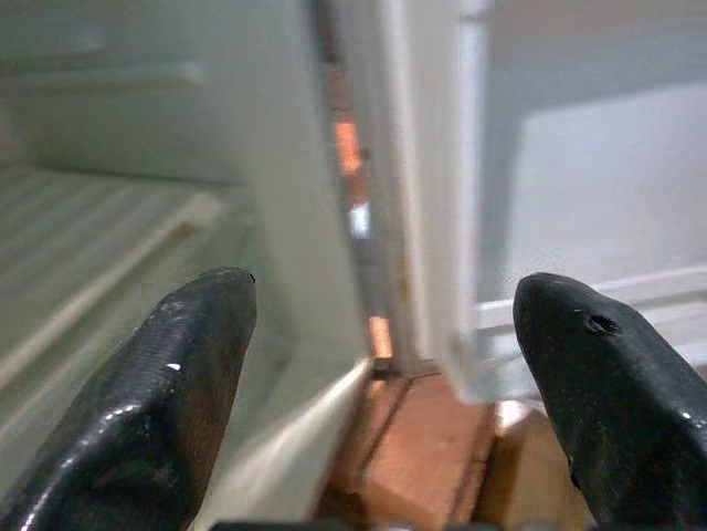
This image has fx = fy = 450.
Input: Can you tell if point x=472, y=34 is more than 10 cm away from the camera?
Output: yep
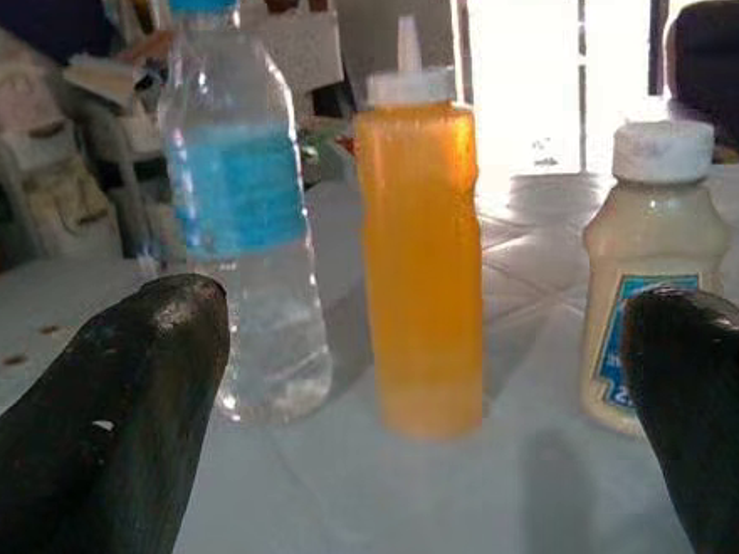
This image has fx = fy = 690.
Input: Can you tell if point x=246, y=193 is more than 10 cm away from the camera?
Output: yep
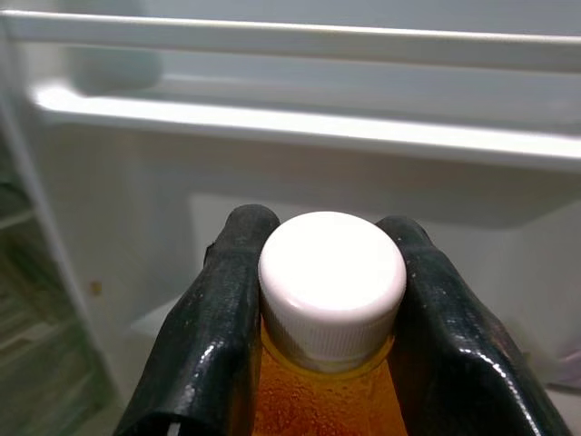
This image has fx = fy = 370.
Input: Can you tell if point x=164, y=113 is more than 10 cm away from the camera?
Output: yep
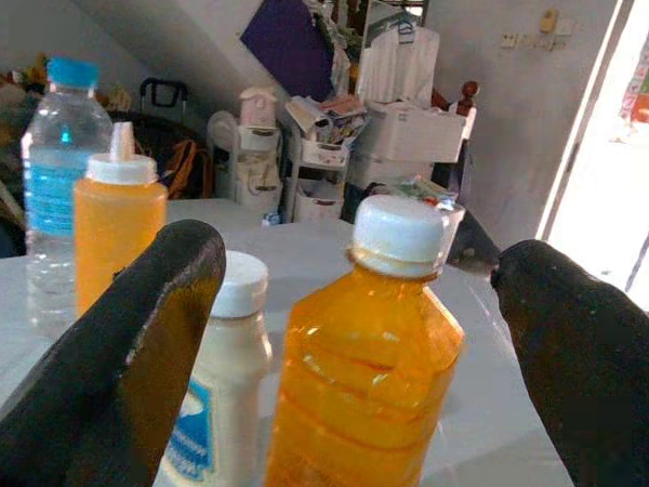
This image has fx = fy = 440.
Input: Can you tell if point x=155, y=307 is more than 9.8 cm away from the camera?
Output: nope
